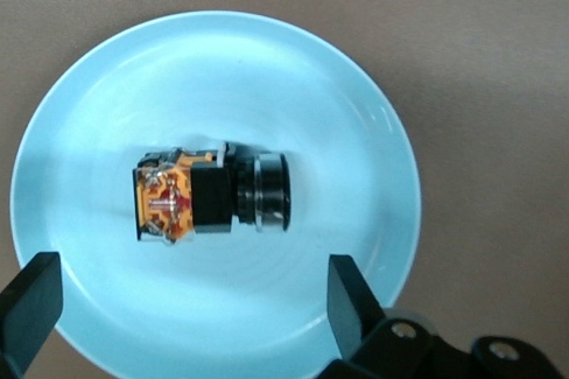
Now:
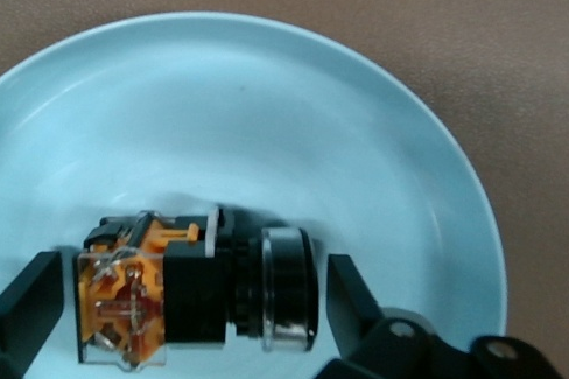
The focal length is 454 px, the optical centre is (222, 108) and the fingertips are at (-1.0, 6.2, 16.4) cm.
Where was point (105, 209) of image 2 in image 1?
[148, 147]
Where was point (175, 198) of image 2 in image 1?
[196, 138]
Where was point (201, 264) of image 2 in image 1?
[215, 173]
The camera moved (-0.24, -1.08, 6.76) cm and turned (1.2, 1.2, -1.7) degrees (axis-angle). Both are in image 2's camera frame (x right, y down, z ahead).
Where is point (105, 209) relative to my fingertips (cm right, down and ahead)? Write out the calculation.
Same point in image 1: (148, 147)
Lens distortion: small
Corrected for the turn = (148, 147) rotated by (-1.2, -1.2, 1.7) degrees = (137, 154)
Shift in y = 154 - 209 = -55 px
Pixels from centre = 154 - 108 = 46 px
Depth = (focal length * move down - pixels from centre * move ahead) / shift = (454 * (-1.08) - 46 * 6.76) / (-55) = (-490.32 - 310.96) / (-55) = -801.28 / (-55) = 14.6 cm
Right of the camera = (x - centre x) * depth / focal length = (105 - 222) * 14.6 / 454 = -3.8 cm
Down from the camera = (y - centre y) * depth / focal length = (209 - 108) * 14.6 / 454 = 3.2 cm
From the fingertips = (right, down, depth) - fingertips = (-3.8, 3.2, 14.6) - (-1.0, 6.2, 16.4) = (-2.8, -3.0, -1.8) cm
Is that point where the fingertips would close? no
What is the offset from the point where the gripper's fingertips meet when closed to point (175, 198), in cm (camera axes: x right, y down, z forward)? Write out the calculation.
Same point in image 1: (196, 138)
Lens distortion: small
Corrected for the turn = (196, 138) rotated by (-1.2, -1.2, 1.7) degrees = (185, 147)
Shift in y = 147 - 198 = -51 px
Pixels from centre = 147 - 108 = 39 px
Depth = (focal length * move down - pixels from centre * move ahead) / shift = (454 * (-1.08) - 39 * 6.76) / (-51) = (-490.32 - 263.64) / (-51) = -753.96 / (-51) = 14.8 cm
Right of the camera = (x - centre x) * depth / focal length = (175 - 222) * 14.8 / 454 = -1.5 cm
Down from the camera = (y - centre y) * depth / focal length = (198 - 108) * 14.8 / 454 = 2.9 cm
From the fingertips = (right, down, depth) - fingertips = (-1.5, 2.9, 14.8) - (-1.0, 6.2, 16.4) = (-0.5, -3.3, -1.6) cm
Is that point where the fingertips would close? no
